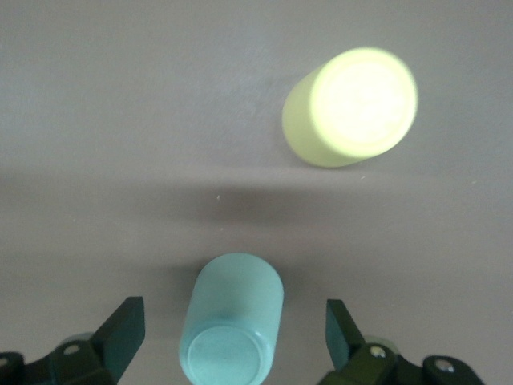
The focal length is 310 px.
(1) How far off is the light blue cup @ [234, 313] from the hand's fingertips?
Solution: around 1.7 centimetres
